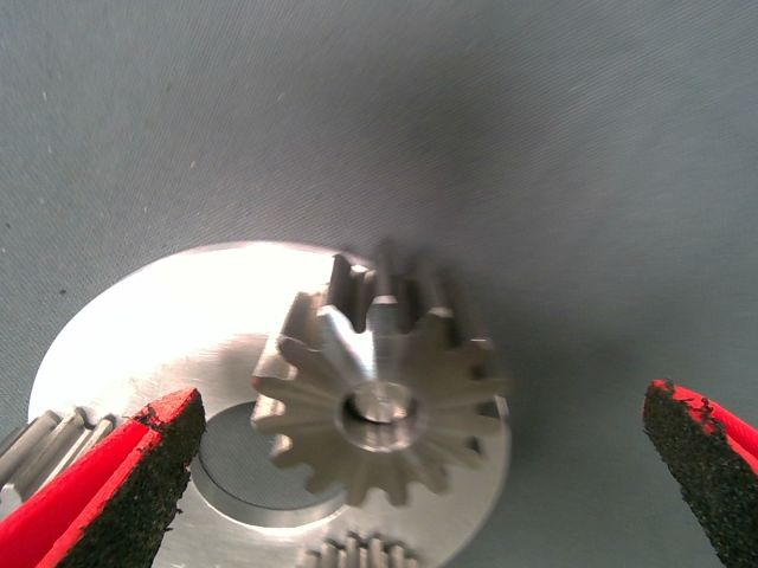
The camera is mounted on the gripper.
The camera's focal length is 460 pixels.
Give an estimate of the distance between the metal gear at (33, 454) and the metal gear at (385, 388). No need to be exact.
Estimated: 9cm.
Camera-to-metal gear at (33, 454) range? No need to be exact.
It's about 11cm away.
